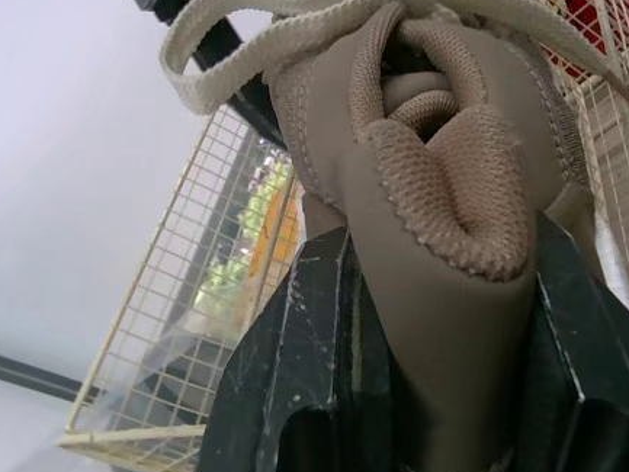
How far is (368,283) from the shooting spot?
0.210ft

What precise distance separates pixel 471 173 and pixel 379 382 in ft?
0.085

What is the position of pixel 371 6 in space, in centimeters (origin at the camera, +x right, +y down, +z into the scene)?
(1.0, -4.0, 9.6)

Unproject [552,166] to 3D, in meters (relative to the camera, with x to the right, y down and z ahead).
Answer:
(0.036, -0.011, 0.084)

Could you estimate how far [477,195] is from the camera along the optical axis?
0.210 ft

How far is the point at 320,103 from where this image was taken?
0.278ft

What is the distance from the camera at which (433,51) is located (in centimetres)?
8.6

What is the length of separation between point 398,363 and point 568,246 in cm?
2.7

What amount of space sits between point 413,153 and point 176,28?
0.244 feet

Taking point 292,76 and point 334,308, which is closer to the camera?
point 334,308

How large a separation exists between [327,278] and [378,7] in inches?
2.06

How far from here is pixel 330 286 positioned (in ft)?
0.220

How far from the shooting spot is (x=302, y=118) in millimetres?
89

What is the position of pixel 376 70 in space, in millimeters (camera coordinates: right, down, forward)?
(10, -25, 85)

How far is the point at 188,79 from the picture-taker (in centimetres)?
11.6

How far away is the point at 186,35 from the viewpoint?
118mm

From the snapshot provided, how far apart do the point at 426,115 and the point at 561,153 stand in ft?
0.077

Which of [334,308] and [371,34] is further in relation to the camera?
[371,34]

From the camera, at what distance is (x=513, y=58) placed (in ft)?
0.280

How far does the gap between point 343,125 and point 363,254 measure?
0.024 metres

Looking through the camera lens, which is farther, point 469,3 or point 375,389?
point 469,3
